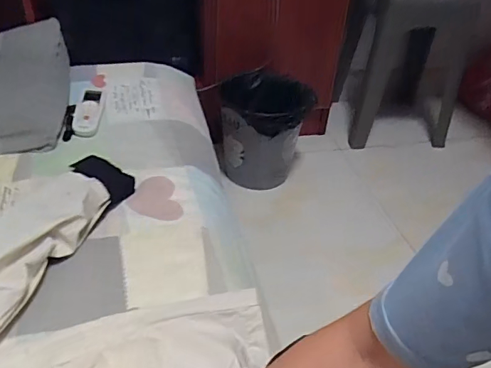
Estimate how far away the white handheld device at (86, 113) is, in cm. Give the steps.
Edge pixels: (94, 90), (81, 137)
Physical size ≈ 10.8 cm
Apparent size = √((94 - 81)² + (137 - 90)²) = 49 px
Focal length ≈ 450 px
Depth = focal length · physical size / apparent size = 450 · 10.8 / 49 = 99.2 cm
